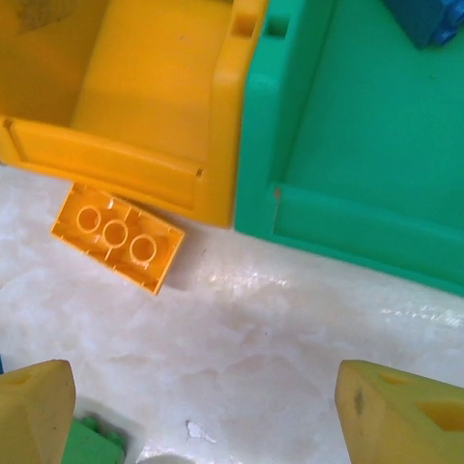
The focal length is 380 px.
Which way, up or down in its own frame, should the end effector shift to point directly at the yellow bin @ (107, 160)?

up

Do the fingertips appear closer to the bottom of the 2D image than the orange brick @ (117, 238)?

yes

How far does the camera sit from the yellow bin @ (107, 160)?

16.0 centimeters

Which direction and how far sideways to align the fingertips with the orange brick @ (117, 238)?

left by 4.1 centimeters

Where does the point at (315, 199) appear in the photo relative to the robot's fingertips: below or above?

above

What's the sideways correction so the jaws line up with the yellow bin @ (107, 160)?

left by 4.0 centimeters

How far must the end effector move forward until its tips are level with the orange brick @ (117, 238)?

9.4 centimeters

